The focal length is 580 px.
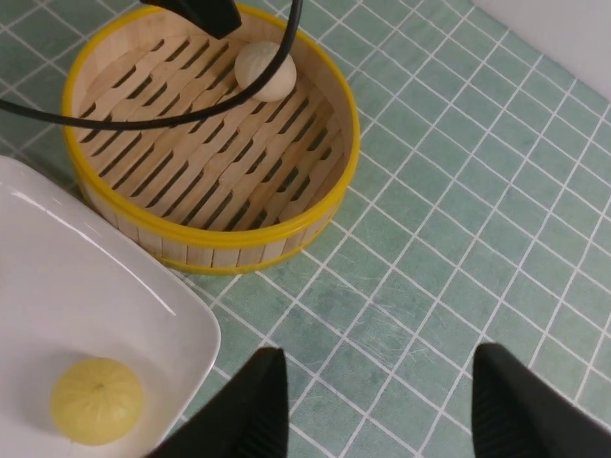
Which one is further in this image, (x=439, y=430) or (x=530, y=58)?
(x=530, y=58)

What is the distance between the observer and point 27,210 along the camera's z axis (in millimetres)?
449

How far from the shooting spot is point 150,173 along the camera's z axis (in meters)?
0.468

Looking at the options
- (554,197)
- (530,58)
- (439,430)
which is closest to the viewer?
(439,430)

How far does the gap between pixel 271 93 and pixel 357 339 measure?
223 millimetres

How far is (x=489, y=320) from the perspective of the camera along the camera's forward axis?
1.627ft

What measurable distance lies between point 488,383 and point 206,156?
1.335 ft

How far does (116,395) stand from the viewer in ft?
1.229

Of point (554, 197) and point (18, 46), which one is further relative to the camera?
point (554, 197)

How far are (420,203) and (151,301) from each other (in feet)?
0.837

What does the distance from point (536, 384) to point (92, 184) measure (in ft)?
1.232

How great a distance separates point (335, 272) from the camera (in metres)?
0.488

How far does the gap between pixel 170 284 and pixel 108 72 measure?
0.190 metres

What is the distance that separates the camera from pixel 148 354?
0.424 m

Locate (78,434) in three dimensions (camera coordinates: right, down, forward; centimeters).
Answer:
(-13.9, 12.7, 37.0)

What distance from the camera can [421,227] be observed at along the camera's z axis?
52.6 centimetres

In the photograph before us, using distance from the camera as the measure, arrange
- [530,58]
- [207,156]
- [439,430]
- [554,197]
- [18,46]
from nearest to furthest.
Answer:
[439,430] → [207,156] → [18,46] → [554,197] → [530,58]

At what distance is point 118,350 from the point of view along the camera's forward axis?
42.2 cm

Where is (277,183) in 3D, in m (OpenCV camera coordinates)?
(-0.023, -0.038, 0.486)

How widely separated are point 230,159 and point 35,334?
19.2cm

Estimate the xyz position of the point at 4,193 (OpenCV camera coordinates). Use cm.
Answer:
(-22.1, -2.6, 44.9)

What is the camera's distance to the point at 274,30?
0.516 m
